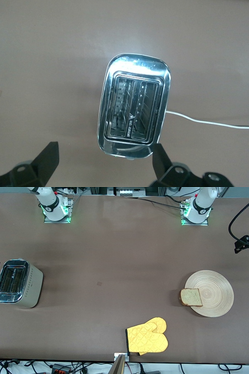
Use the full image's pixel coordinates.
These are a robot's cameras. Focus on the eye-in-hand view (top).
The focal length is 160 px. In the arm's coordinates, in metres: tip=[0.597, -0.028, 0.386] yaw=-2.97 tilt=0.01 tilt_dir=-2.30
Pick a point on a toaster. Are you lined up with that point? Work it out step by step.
Toaster: pixel (133, 112)
Spot straight below the gripper: (111, 104)
Offset right in the picture ≈ 0.052 m
Offset up in the picture ≈ -0.021 m
Picture right, in the arm's axes = (cos(yaw), sin(yaw)) = (cos(-2.97), sin(-2.97)) = (-0.985, -0.171)
Picture up, in the arm's axes = (-sin(yaw), cos(yaw)) = (0.171, -0.985)
Move = offset right × picture right + offset up × picture up = 0.052 × (-0.985, -0.171) + (-0.021) × (0.171, -0.985) = (-0.055, 0.012) m
Target = tip + move = (0.597, -0.028) + (-0.055, 0.012) = (0.542, -0.016) m
Distance to move = √((-0.055)² + 0.012²) = 0.056 m
Lined up (within 0.02 m)? 0.056 ≥ 0.02, so no
